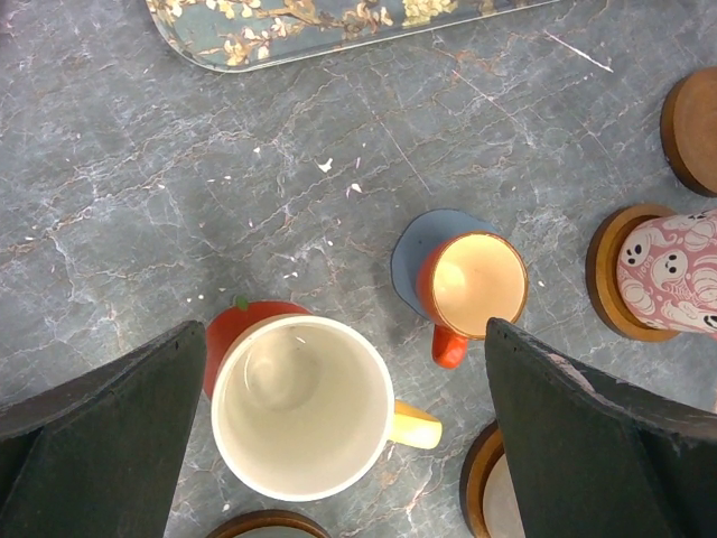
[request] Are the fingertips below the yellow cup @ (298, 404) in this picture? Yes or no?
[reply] No
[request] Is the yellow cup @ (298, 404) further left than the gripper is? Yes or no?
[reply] Yes
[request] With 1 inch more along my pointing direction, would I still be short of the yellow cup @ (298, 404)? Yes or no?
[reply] Yes
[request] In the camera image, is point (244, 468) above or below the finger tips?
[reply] Below
